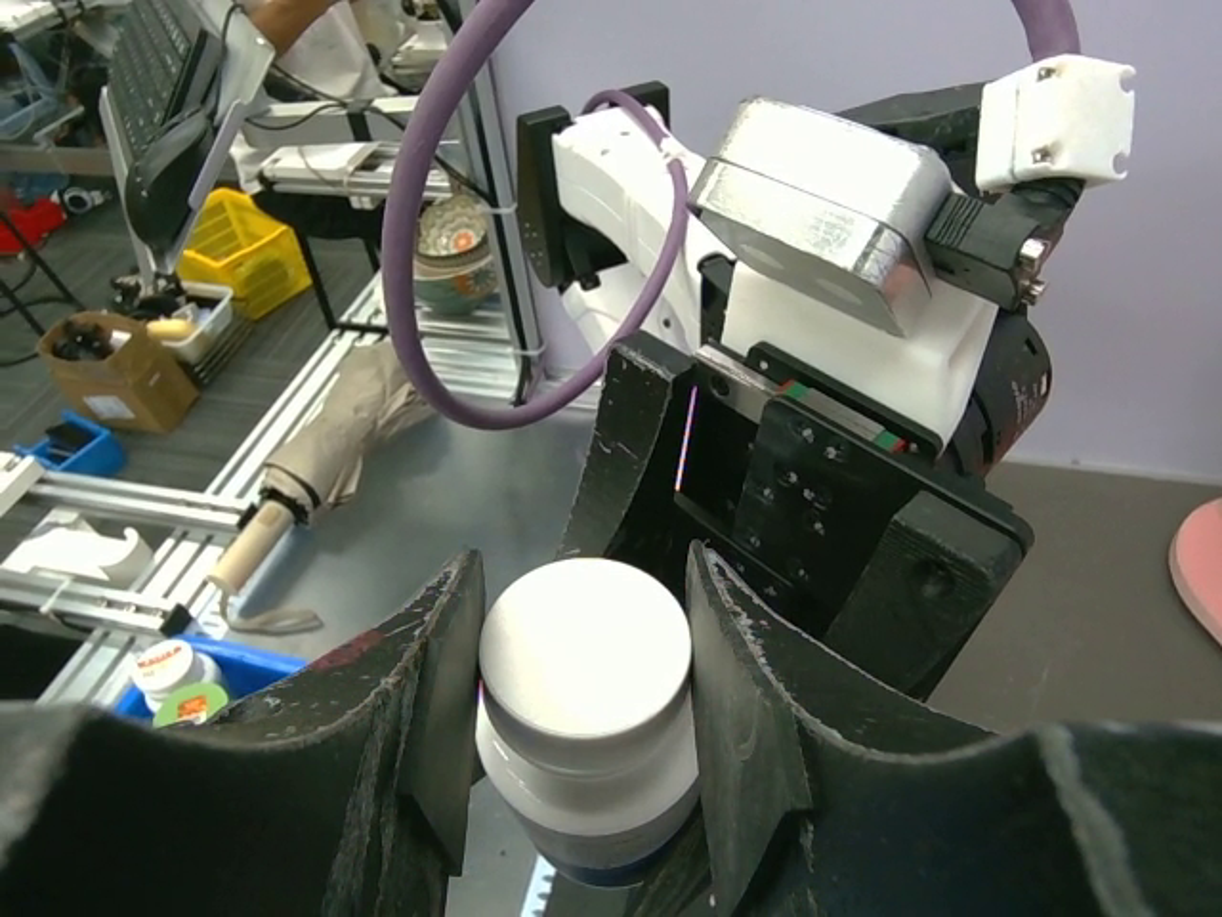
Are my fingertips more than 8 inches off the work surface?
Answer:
yes
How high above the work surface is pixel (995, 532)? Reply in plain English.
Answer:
Relative to the work surface, the height of pixel (995, 532) is 17.7 inches.
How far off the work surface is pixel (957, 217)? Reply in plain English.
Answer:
Relative to the work surface, the height of pixel (957, 217) is 19.7 inches.
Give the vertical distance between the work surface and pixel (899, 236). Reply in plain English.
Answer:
Measured up from the work surface, pixel (899, 236) is at 19.7 inches.
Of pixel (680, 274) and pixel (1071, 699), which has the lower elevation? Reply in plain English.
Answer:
Of pixel (680, 274) and pixel (1071, 699), pixel (1071, 699) is lower.
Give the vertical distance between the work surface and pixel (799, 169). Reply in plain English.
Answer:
Pixel (799, 169) is 19.9 inches above the work surface.
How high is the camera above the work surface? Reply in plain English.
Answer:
The lens's height over the work surface is 22.3 inches.
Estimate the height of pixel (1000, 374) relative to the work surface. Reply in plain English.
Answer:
Measured up from the work surface, pixel (1000, 374) is at 16.4 inches.
